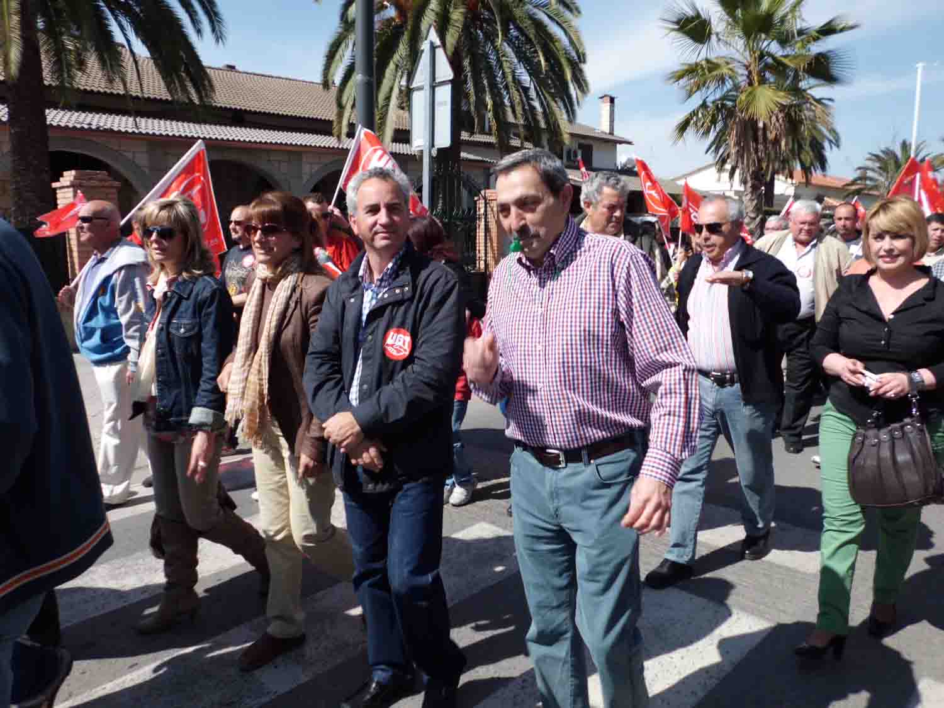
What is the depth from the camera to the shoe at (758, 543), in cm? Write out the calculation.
Edge pixels: (769, 531), (743, 558)
Actual size across the view ≈ 18.6 cm
Size in pixels = sqrt((769 - 743)^2 + (558 - 531)^2) = 37 px
Focal length ≈ 710 px
Depth = focal length * actual size / size in pixels = 710 * 18.6 / 37 = 356.9 cm
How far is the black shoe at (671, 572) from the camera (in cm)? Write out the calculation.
Edge pixels: (645, 585), (691, 565)
Actual size across the view ≈ 22.4 cm
Size in pixels = sqrt((691 - 645)^2 + (585 - 565)^2) = 50 px
Depth = focal length * actual size / size in pixels = 710 * 22.4 / 50 = 318.1 cm
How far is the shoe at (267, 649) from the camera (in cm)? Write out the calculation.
Edge pixels: (239, 669), (304, 633)
Actual size across the view ≈ 27.4 cm
Size in pixels = sqrt((304 - 239)^2 + (669 - 633)^2) = 74 px
Depth = focal length * actual size / size in pixels = 710 * 27.4 / 74 = 262.9 cm
